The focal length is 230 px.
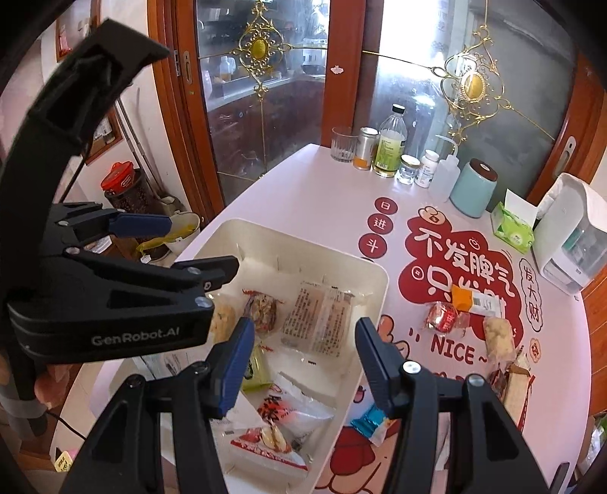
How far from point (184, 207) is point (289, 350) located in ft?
4.238

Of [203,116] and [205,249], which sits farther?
[203,116]

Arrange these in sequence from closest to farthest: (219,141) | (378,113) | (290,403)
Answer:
(290,403)
(378,113)
(219,141)

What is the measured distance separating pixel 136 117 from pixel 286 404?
1.413m

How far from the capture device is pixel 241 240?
35.6 cm

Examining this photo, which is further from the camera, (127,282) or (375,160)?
(375,160)

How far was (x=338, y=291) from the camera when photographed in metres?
0.311

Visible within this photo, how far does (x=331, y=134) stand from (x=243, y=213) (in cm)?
33.4

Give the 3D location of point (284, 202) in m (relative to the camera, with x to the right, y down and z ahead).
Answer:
(-0.042, -0.126, 0.486)

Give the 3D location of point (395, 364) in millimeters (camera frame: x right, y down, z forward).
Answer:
(36, 41, 81)

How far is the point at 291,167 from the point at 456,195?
1.463 ft

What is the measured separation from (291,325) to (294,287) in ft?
0.290

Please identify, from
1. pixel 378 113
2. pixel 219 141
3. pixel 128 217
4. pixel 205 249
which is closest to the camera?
pixel 128 217

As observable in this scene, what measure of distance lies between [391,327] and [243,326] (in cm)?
27.8

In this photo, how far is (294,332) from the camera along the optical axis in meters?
0.272

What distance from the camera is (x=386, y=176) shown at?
56.5cm

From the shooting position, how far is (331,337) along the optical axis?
0.269 meters

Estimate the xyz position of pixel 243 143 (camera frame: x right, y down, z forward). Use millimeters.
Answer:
(-250, -485, 843)

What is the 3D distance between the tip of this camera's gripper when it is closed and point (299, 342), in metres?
0.154

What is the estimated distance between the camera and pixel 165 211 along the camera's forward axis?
1207mm

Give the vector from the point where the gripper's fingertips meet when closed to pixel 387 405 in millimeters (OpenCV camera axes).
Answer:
(28, 14, -62)

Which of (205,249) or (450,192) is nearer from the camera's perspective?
(205,249)

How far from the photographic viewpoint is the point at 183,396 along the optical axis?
6.0 centimetres

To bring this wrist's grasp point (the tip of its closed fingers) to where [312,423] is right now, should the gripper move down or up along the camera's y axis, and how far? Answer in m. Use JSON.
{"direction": "down", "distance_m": 0.132}

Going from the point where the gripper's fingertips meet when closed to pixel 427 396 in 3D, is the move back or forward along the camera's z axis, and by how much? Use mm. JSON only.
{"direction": "back", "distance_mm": 69}

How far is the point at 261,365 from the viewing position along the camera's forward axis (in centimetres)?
27.1

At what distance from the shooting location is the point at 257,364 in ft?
0.874
